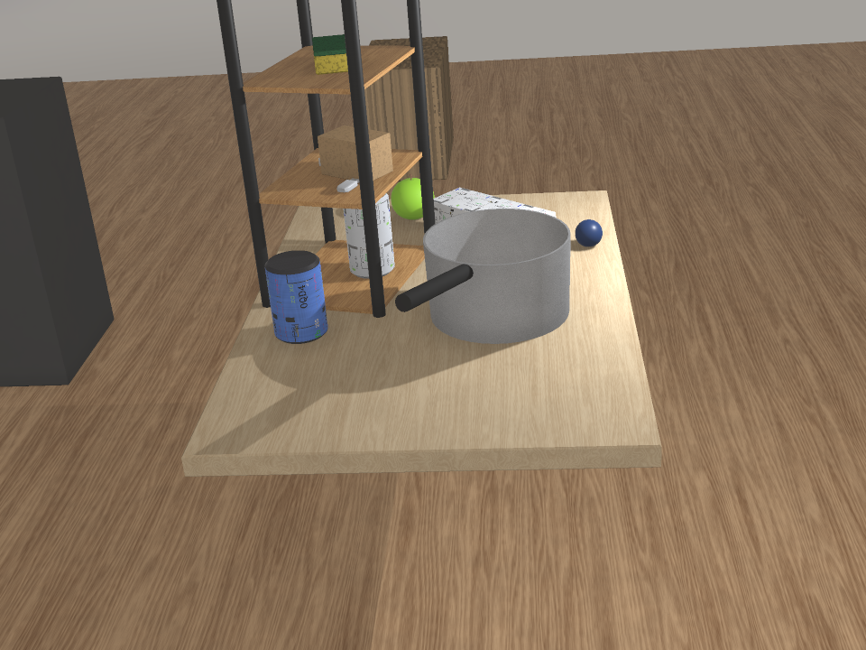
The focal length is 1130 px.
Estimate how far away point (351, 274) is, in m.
1.709
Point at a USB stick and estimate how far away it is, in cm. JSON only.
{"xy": [347, 185], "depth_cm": 157.1}
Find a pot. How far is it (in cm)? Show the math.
Pixel: (495, 289)
Edge pixels: (427, 275), (570, 277)
Apparent span = sqrt((570 - 427)^2 + (277 - 275)^2) = 143 px
Real span ≈ 19.0 cm
Distance from the camera = focal length * real span / apparent span = 1130 * 19.0 / 143 = 150.1 cm
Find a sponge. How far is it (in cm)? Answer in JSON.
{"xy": [329, 54], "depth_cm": 151.9}
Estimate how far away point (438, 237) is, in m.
1.587
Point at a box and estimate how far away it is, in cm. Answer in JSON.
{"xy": [344, 153], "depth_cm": 160.1}
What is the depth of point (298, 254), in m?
1.528
